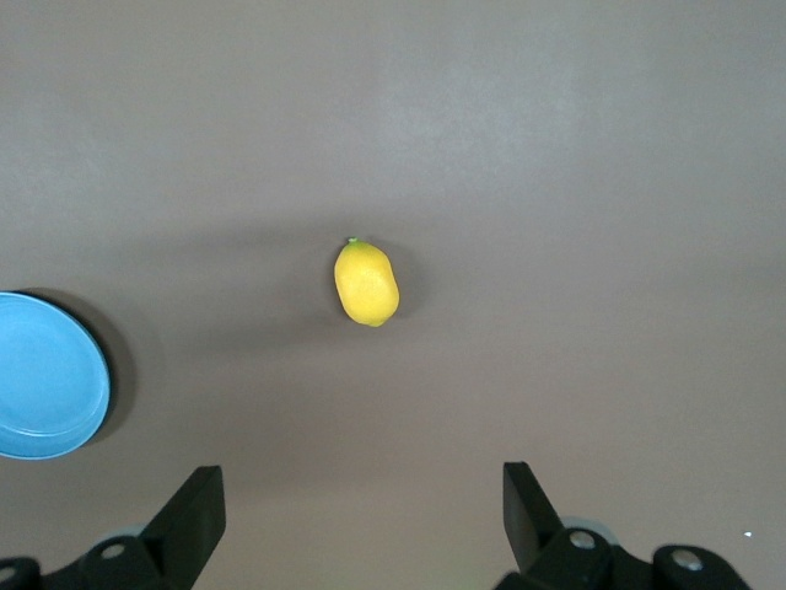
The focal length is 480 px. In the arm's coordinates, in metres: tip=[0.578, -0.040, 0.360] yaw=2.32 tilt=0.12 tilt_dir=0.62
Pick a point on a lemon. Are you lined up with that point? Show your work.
Lemon: at (366, 285)
Going straight down, the gripper lands at: (386, 282)
Offset right in the image ≈ -0.020 m
Offset up in the image ≈ -0.002 m
Image right, in the arm's axes = (cos(yaw), sin(yaw)) = (cos(2.32), sin(2.32)) = (-0.681, 0.732)
Image up, in the arm's axes = (-sin(yaw), cos(yaw)) = (-0.732, -0.681)
Move = offset right · image right + offset up · image up = -0.020 · (-0.681, 0.732) + (-0.002) · (-0.732, -0.681) = (0.015, -0.013) m
Target = tip + move = (0.578, -0.040) + (0.015, -0.013) = (0.593, -0.053) m
Distance to move = √(0.015² + (-0.013)²) = 0.01985 m
Lined up (within 0.02 m)? 0.01985 < 0.02, so yes
